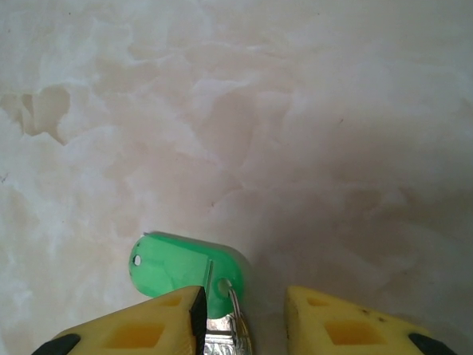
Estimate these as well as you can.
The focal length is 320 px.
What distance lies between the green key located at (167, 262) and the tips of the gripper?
3.5 cm
